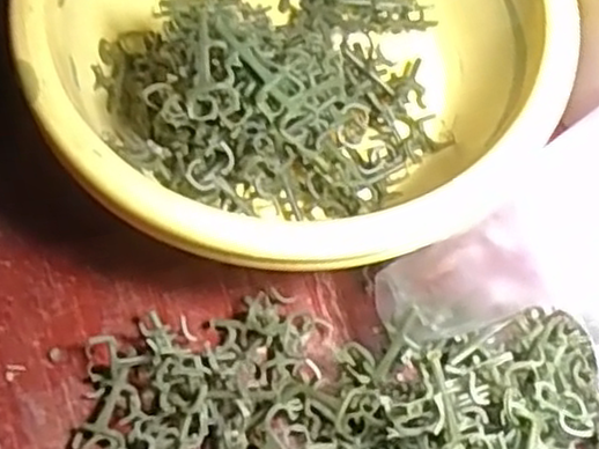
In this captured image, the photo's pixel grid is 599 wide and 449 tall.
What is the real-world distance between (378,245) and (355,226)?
1.2 cm

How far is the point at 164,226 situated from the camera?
29.6cm

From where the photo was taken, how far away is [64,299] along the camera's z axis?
36.7cm

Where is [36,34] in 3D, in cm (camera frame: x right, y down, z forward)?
(-10.4, -7.5, 31.7)

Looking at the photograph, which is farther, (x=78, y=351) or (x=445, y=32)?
(x=445, y=32)

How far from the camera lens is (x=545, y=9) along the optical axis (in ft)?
1.097

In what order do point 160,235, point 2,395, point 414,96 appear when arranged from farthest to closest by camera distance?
point 414,96 > point 2,395 > point 160,235

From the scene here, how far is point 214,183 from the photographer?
336mm

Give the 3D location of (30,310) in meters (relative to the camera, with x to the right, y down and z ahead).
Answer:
(-0.118, 0.037, 0.365)

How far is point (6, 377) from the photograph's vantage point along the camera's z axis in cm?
35.4

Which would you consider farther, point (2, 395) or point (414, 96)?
point (414, 96)

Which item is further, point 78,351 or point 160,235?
point 78,351

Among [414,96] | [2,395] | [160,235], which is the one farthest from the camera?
[414,96]

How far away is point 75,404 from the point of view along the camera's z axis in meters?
0.352

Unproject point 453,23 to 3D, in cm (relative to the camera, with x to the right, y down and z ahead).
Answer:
(7.8, -10.2, 40.5)

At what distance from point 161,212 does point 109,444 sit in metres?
0.105

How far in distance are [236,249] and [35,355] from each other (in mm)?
120

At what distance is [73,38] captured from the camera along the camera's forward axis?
0.359 metres

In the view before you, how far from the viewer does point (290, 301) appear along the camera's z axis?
1.193 feet

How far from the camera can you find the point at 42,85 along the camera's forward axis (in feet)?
1.015

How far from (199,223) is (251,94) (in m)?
0.060

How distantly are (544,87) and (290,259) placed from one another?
0.405 feet

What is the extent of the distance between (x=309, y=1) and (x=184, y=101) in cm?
11.6
